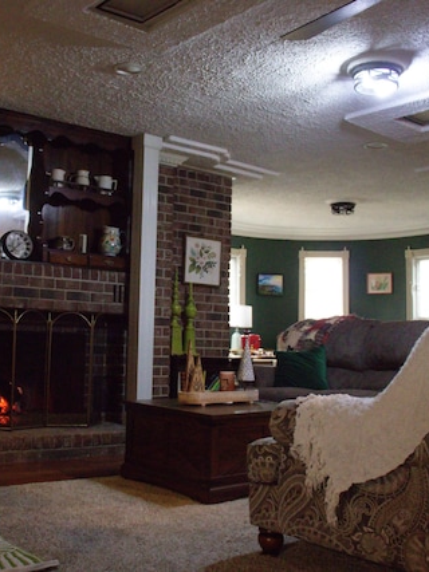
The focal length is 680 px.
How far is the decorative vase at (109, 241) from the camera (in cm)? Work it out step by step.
Edges: (110, 226), (110, 256)
Physical span ≈ 25.1 cm
Apparent span = 256 - 226 = 30 px
Depth = focal length × physical span / apparent span = 680 × 25.1 / 30 = 568.9 cm
